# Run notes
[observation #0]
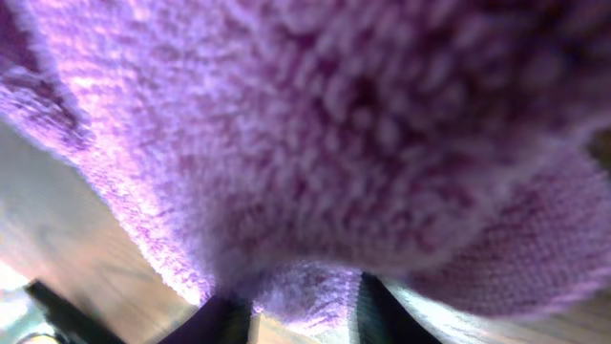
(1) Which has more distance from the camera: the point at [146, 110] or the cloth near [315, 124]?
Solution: the point at [146, 110]
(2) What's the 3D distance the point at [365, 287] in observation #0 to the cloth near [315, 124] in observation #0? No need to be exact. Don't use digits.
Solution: forty-one millimetres
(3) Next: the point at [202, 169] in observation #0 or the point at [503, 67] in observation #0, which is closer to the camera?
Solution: the point at [503, 67] in observation #0
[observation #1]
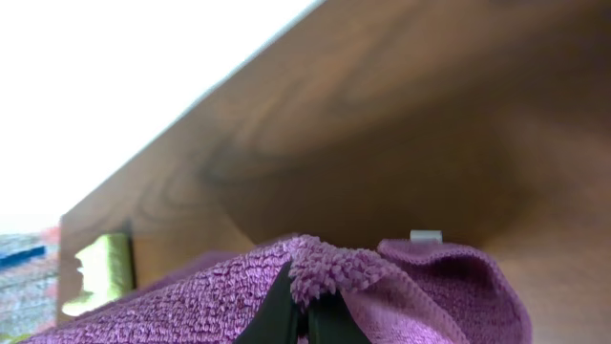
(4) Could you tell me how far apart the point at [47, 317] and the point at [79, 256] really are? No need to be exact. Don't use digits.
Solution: five hundred ninety-nine millimetres
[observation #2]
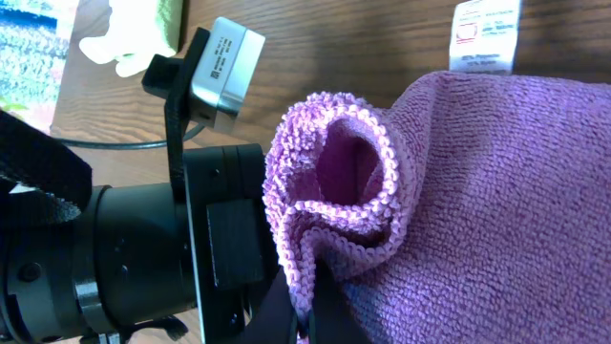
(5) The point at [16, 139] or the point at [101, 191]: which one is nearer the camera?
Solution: the point at [16, 139]
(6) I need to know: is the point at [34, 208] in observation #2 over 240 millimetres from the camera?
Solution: no
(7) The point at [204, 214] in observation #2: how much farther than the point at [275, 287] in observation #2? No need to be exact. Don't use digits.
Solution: thirty millimetres
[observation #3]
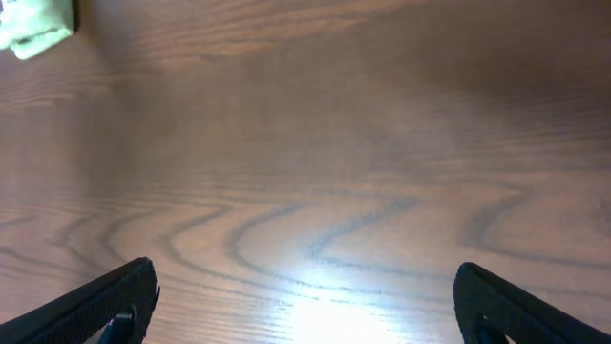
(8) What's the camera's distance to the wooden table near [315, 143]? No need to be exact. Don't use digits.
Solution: three hundred thirteen millimetres
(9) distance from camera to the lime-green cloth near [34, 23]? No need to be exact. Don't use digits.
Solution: four hundred seventy-two millimetres
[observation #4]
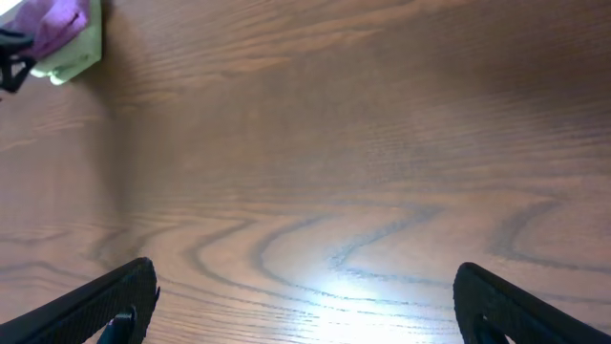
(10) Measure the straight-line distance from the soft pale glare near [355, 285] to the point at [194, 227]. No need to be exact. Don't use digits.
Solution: two hundred twelve millimetres
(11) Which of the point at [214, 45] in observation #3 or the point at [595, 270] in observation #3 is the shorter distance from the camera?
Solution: the point at [595, 270] in observation #3
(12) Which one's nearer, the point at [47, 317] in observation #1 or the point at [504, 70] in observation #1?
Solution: the point at [504, 70] in observation #1
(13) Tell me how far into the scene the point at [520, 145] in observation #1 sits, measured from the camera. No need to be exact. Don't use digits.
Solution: one hundred seventy-two millimetres
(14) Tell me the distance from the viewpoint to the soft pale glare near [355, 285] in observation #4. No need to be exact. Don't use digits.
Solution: two hundred ninety millimetres
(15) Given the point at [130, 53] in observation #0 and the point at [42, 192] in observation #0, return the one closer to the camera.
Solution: the point at [130, 53] in observation #0
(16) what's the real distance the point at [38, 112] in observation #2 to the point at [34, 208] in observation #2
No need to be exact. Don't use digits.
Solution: nine hundred sixty-eight millimetres
